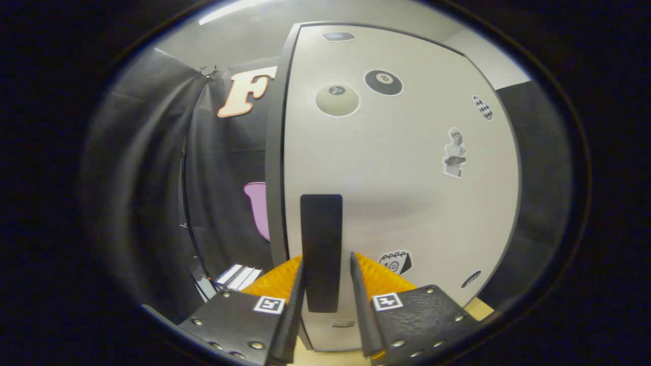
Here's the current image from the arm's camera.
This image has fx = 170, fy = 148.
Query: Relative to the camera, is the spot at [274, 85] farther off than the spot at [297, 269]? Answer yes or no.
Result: yes
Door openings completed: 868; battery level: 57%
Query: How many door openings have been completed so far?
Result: So far, 868 door openings have been completed.
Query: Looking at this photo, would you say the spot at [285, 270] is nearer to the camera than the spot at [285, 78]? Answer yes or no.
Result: yes
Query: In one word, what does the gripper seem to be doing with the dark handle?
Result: Grasping
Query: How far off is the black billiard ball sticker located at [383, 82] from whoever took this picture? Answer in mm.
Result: That's 139 mm.
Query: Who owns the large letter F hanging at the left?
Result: Can't tell from the photo.
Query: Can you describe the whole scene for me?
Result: A two-fingered gripper with orange and black parts is closing around a dark vertical handle on a pale door or panel decorated with several stickers. Black curtains hang behind it, with a large letter F and a purple shape on the left. The view is a round fisheye image with dark edges.
